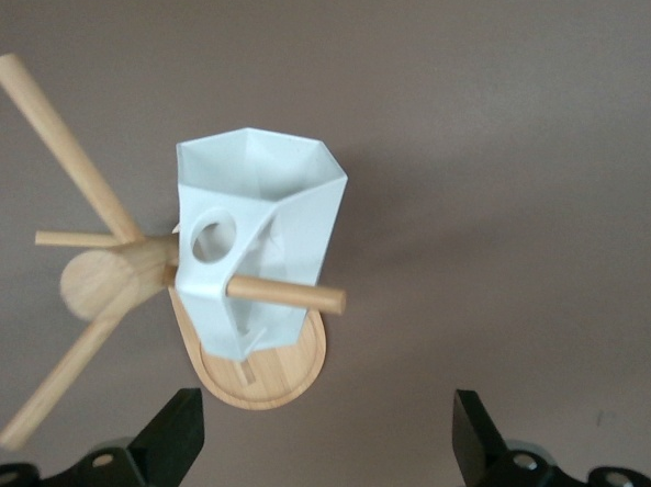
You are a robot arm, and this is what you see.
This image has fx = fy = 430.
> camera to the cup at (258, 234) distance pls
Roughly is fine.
Its depth is about 176 mm.
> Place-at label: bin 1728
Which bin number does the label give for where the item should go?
Bin 1728
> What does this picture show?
A white, angular cup-like container hangs on a peg of a wooden stand, with two dark gripper fingers at the bottom of the view.
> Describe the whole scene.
A light wooden stand with several round pegs and a rounded base stands on a plain brownish-grey surface. A white, faceted container with an open top hangs on one of the pegs. Two black gripper fingers reach in from the bottom left and bottom right.
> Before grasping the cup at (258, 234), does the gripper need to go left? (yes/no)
yes
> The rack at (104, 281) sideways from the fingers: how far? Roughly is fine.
My estimate is 75 mm left.
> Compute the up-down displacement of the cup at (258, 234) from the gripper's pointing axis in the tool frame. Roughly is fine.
Nudge it 69 mm up.
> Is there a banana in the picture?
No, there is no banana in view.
